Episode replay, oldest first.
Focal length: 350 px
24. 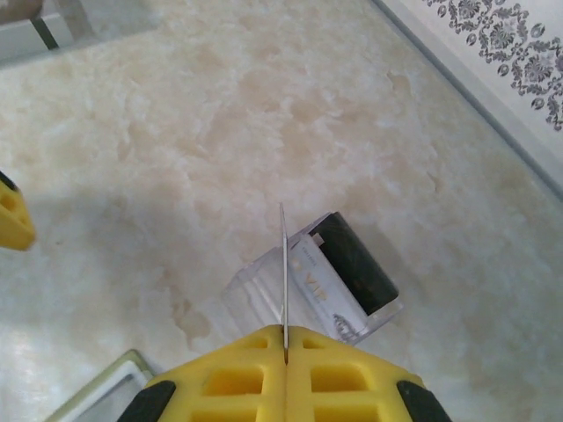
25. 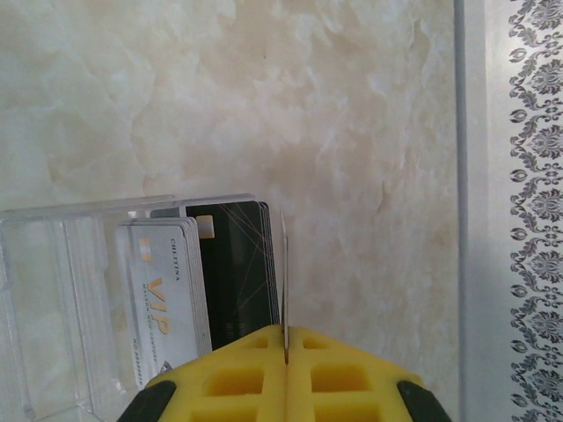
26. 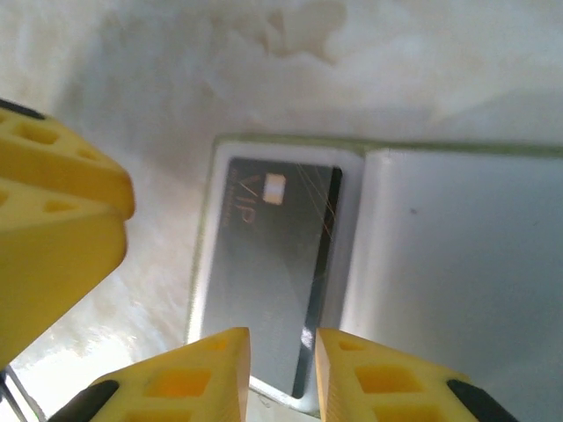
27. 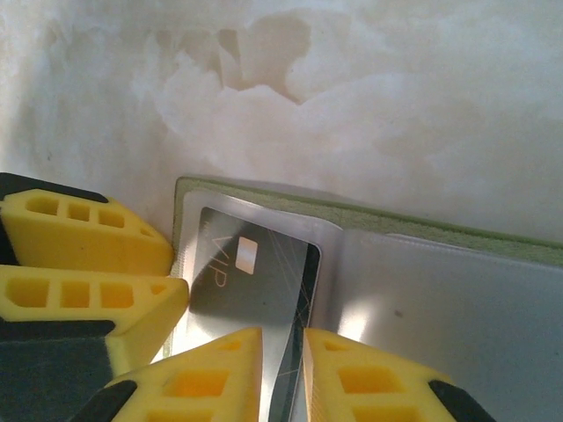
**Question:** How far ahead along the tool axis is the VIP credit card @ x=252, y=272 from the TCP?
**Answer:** 32 mm

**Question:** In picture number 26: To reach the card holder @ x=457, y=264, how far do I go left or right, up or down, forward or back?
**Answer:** right 53 mm / up 13 mm / forward 19 mm

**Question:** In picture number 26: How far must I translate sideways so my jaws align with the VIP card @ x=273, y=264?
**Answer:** left 4 mm

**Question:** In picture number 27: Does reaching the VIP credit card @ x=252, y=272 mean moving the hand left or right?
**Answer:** left

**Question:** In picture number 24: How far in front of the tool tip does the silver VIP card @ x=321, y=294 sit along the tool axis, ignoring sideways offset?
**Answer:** 165 mm

